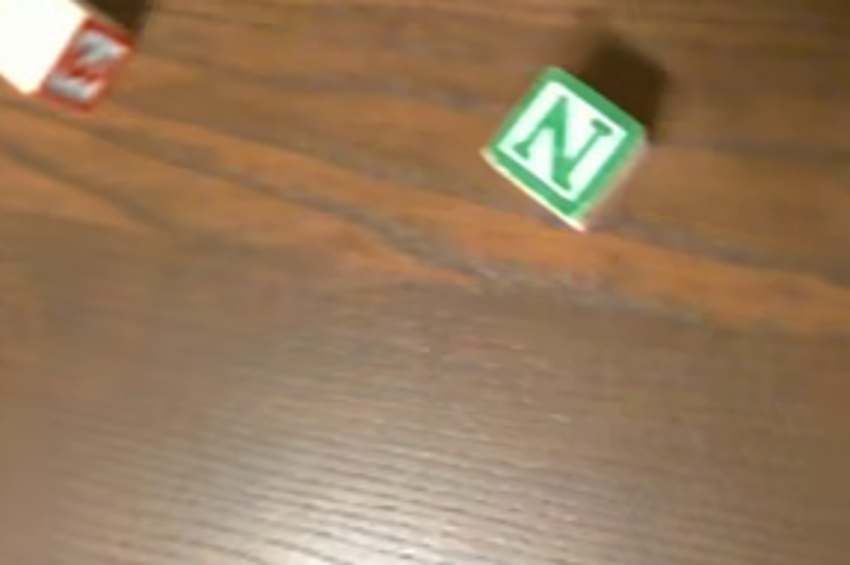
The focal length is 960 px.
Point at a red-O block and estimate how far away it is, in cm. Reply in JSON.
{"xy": [45, 39], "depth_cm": 28.3}
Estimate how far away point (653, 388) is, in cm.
25.5
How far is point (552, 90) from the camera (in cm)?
24.3
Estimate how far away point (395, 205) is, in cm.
28.0
